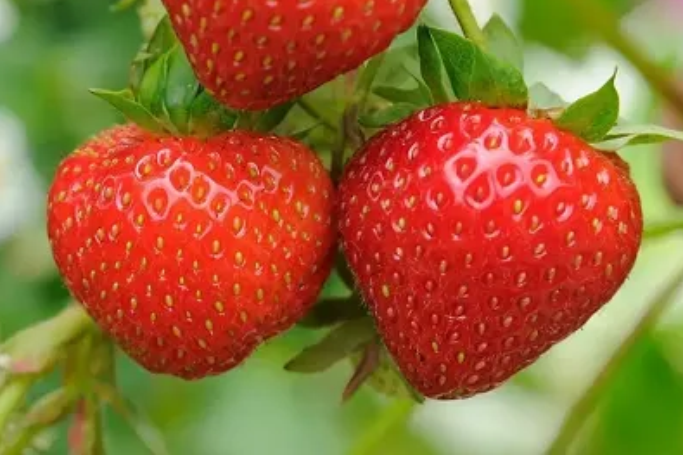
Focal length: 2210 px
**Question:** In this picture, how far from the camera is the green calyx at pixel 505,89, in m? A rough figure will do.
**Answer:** roughly 0.25 meters

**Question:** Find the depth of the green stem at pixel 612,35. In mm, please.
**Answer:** roughly 333 millimeters

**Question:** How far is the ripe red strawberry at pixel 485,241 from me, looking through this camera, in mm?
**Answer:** roughly 239 millimeters

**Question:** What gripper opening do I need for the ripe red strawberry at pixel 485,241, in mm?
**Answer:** roughly 32 millimeters

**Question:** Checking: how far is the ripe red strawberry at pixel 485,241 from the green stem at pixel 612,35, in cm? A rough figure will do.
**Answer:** roughly 10 centimeters

